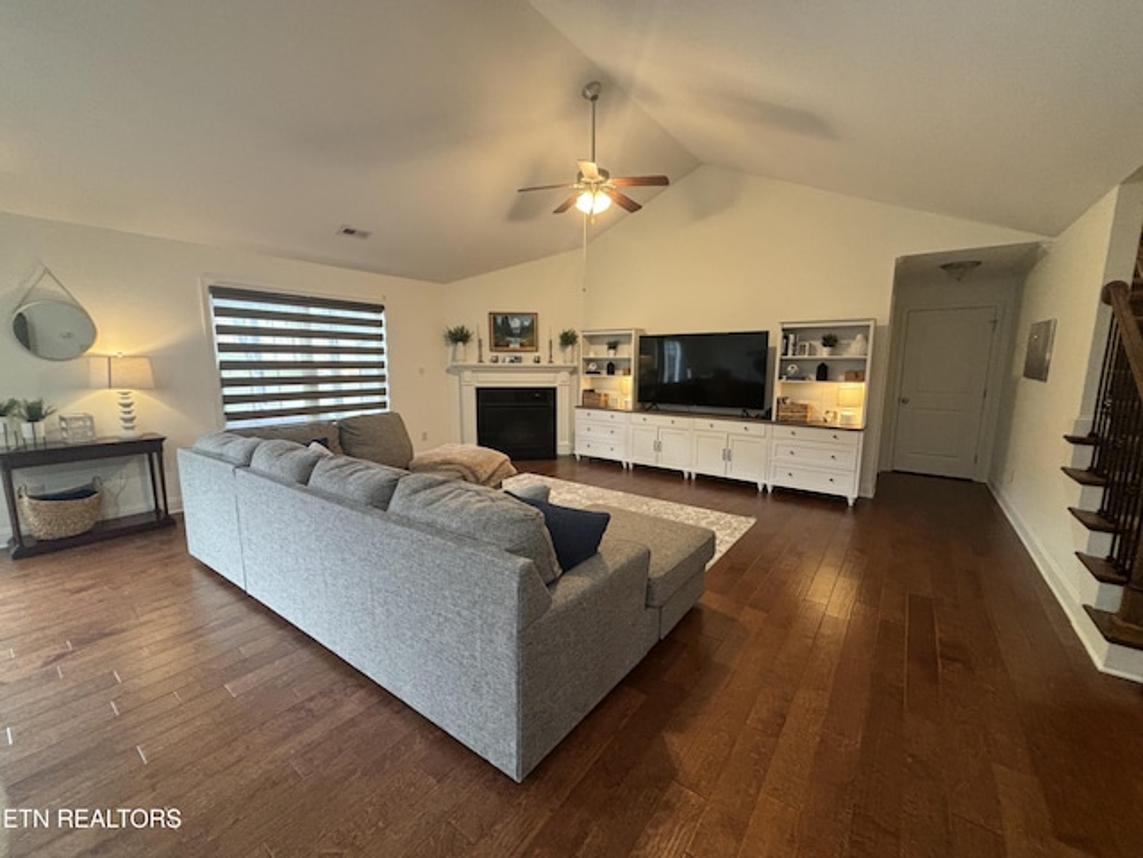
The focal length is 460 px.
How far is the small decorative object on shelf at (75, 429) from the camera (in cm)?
360.4
